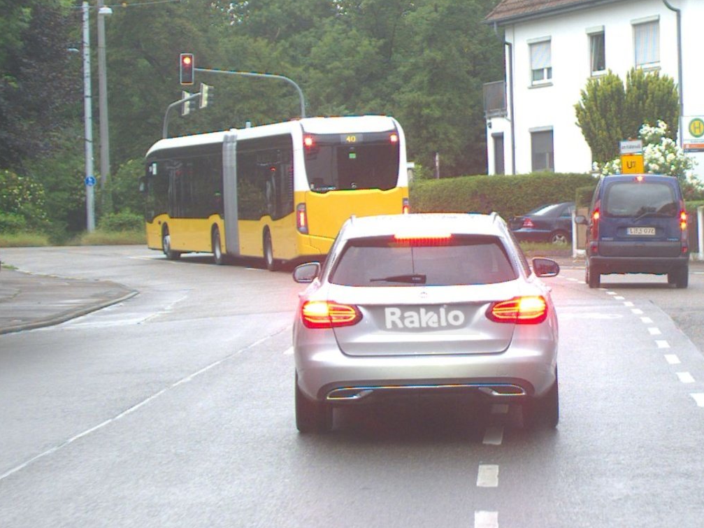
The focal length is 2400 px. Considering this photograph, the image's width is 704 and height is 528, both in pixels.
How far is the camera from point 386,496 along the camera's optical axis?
1325cm

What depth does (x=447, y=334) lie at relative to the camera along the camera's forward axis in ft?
48.9

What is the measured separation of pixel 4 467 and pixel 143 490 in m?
1.51

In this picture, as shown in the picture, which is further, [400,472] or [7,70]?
[7,70]

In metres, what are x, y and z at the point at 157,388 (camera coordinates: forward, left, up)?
(21.05, 1.70, -1.08)

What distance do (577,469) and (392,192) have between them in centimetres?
3738

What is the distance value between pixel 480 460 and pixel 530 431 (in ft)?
1.16

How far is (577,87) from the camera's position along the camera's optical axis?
75713mm

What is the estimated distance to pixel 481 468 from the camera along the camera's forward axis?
14.8m

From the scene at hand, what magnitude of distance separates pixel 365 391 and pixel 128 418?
370 cm

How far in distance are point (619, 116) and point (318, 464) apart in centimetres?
4713

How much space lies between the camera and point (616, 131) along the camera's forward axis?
202ft

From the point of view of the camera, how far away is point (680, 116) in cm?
6130

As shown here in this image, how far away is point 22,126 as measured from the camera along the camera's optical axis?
3753 centimetres

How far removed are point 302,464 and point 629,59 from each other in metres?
58.6

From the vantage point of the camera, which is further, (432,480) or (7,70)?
(7,70)

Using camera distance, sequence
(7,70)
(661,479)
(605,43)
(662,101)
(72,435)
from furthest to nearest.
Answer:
(605,43), (662,101), (7,70), (72,435), (661,479)

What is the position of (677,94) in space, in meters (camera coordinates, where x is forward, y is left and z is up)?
(60.95, -8.32, 4.30)

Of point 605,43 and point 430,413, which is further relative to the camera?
point 605,43

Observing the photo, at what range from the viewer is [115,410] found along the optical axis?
62.1 ft

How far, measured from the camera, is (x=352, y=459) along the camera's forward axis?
49.9ft

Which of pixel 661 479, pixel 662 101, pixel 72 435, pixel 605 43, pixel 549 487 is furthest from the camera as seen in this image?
pixel 605 43

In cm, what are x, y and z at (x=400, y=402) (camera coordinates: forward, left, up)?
(1490, -30, -86)
